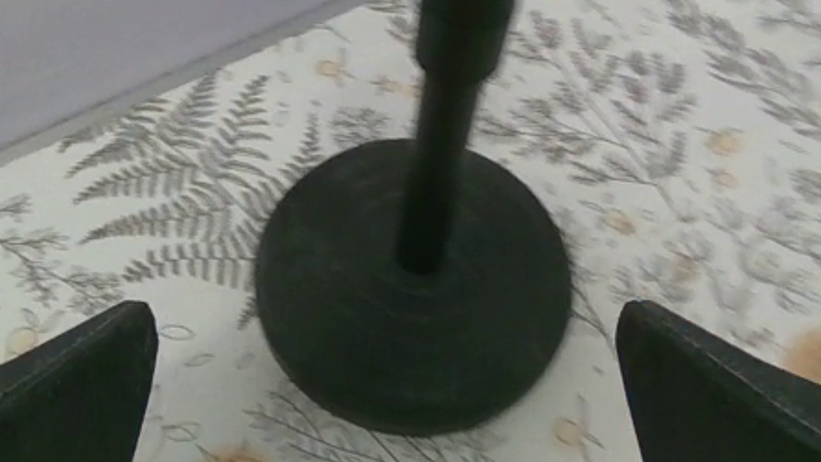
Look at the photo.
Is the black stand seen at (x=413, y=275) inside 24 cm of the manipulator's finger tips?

Yes.

